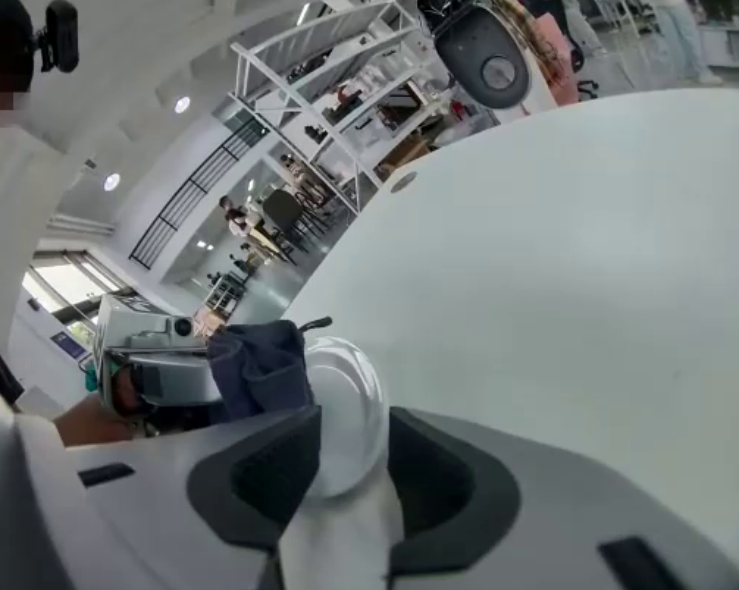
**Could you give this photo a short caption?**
Robot grippers holding a plate and cloth

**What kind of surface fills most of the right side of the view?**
A smooth white tabletop

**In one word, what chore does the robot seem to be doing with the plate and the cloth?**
Wiping

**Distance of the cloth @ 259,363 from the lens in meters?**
0.11m

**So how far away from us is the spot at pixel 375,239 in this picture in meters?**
0.33m

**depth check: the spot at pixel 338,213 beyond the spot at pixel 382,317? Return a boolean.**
true

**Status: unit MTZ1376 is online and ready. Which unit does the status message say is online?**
MTZ1376

